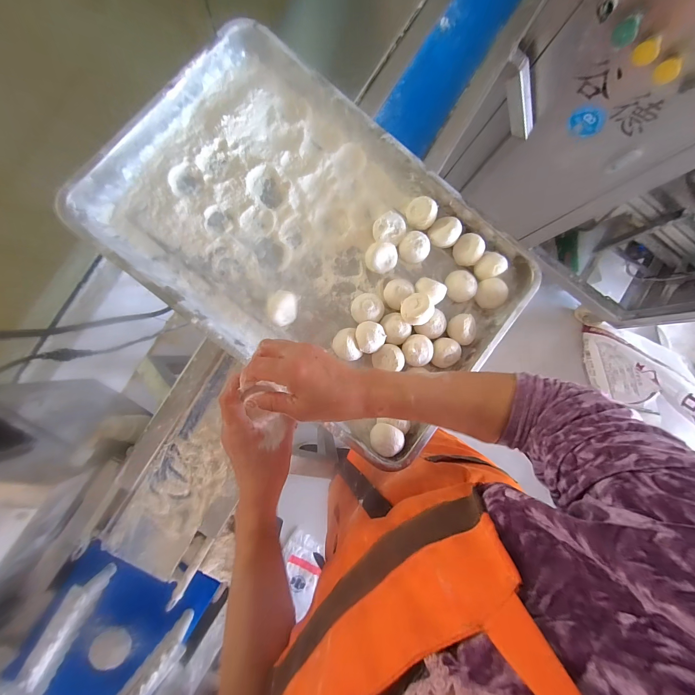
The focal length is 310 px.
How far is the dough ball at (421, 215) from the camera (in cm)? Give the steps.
Opposite edges: (421, 196), (421, 231)
Physical size ≈ 5.4 cm
Size in pixels = 231 - 196 = 35 px
Distance = focal length × physical size / size in pixels = 310 × 5.4 / 35 = 47.8 cm
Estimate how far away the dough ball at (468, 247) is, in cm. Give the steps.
Opposite edges: (479, 235), (457, 264)
Physical size ≈ 5.6 cm
Size in pixels = √((479 - 457)² + (264 - 235)²) = 36 px
Distance = focal length × physical size / size in pixels = 310 × 5.6 / 36 = 48.2 cm
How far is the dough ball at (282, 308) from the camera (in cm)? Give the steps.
Opposite edges: (281, 290), (281, 327)
Physical size ≈ 5.4 cm
Size in pixels = 327 - 290 = 37 px
Distance = focal length × physical size / size in pixels = 310 × 5.4 / 37 = 45.2 cm
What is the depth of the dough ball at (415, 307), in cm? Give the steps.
Opposite edges: (400, 308), (434, 308)
Physical size ≈ 4.9 cm
Size in pixels = 434 - 400 = 34 px
Distance = focal length × physical size / size in pixels = 310 × 4.9 / 34 = 44.7 cm
